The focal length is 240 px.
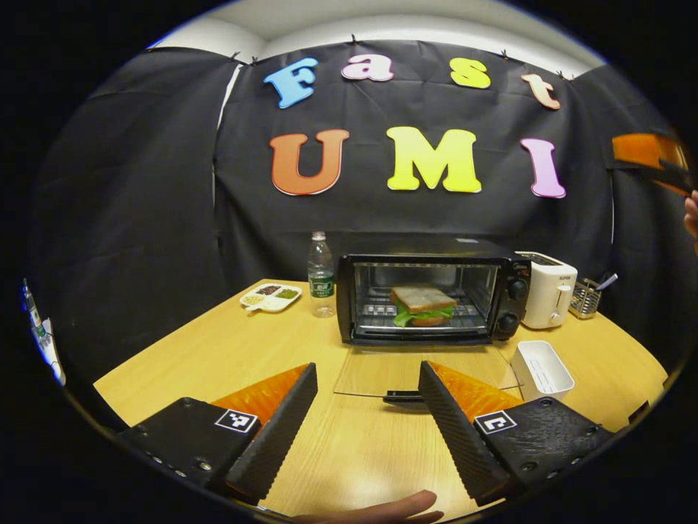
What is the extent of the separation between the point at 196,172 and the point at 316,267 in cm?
73.2

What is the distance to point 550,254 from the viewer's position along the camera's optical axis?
0.66 metres

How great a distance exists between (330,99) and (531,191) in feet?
3.01

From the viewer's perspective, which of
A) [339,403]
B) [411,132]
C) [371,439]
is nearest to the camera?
[371,439]

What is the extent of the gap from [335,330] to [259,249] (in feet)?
1.94

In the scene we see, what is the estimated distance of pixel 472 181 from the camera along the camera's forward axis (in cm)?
73.5

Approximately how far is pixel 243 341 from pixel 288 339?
9.9 centimetres

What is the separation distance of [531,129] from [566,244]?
57.8 cm

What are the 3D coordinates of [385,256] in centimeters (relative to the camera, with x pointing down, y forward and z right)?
(-1.0, 36.2, 5.7)

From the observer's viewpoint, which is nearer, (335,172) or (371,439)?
(371,439)

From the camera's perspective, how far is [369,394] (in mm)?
288

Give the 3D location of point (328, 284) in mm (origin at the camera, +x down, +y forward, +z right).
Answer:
(61, 542, -49)

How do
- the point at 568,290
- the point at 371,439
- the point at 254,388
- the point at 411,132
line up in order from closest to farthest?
the point at 254,388 < the point at 371,439 < the point at 568,290 < the point at 411,132

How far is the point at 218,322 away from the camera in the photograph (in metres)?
0.50

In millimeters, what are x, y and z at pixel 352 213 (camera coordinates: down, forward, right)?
(-199, 827, 12)

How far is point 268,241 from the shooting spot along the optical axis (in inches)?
34.97

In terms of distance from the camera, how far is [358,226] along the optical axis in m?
0.83

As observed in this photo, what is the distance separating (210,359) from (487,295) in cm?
54.7

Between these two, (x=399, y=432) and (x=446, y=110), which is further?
(x=446, y=110)

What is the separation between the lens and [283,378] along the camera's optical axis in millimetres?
119

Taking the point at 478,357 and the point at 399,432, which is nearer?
the point at 399,432

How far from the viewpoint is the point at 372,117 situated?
75.6cm

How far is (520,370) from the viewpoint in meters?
0.25
